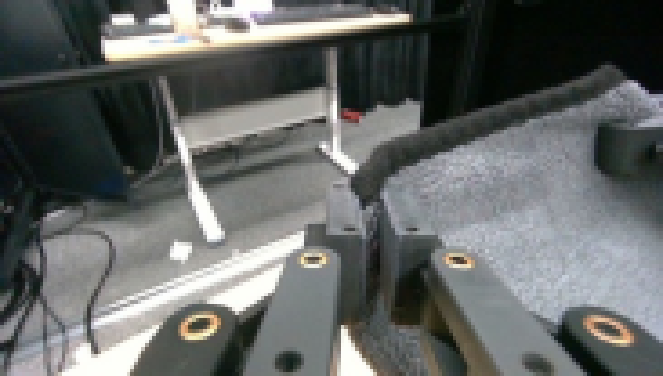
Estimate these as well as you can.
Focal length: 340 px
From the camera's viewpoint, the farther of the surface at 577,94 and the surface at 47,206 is the surface at 47,206.
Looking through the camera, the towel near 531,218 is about 12.6 centimetres away.
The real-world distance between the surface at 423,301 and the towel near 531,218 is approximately 7.6 centimetres.
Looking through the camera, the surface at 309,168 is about 178.7 centimetres away.
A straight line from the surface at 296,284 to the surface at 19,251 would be 164.5 centimetres long.
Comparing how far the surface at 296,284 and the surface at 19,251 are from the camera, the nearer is the surface at 296,284.
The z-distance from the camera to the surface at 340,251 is 7.5 centimetres.
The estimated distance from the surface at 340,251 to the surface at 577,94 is 13.1 centimetres.
